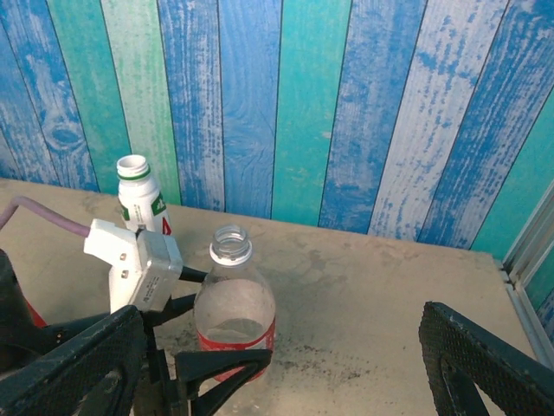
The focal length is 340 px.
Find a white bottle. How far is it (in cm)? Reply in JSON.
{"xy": [142, 203], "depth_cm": 43.9}
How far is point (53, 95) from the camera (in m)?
0.626
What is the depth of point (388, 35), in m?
0.466
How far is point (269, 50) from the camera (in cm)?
51.0
